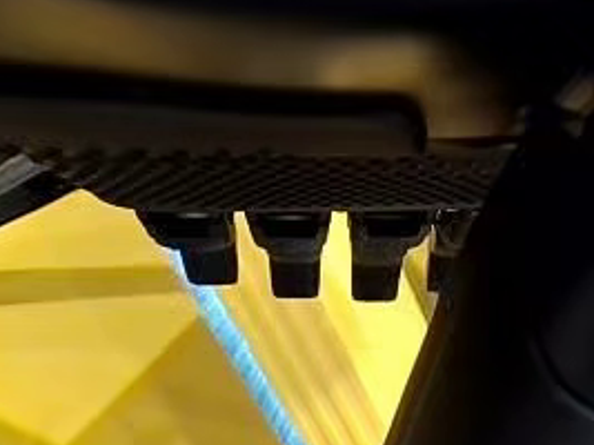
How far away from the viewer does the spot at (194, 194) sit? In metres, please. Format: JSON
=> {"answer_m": 0.082}
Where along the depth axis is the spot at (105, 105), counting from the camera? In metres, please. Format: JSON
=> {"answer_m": 0.059}
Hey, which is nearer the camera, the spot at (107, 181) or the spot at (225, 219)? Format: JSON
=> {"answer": "spot at (107, 181)"}
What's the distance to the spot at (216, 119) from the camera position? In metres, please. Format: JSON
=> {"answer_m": 0.060}
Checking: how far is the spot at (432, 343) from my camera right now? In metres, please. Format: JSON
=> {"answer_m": 0.062}
